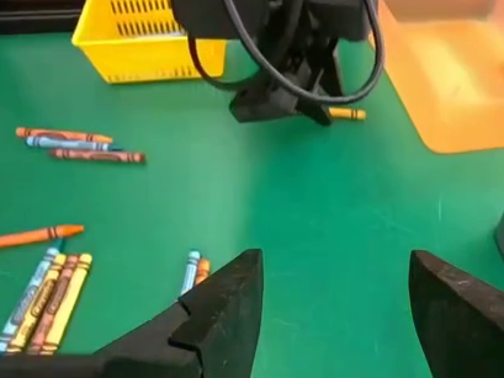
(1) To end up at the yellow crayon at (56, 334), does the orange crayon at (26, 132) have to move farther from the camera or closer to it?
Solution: closer
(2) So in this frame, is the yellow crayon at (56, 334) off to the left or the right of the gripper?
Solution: left
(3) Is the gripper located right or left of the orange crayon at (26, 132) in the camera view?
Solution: right
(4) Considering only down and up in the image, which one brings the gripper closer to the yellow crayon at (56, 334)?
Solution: down
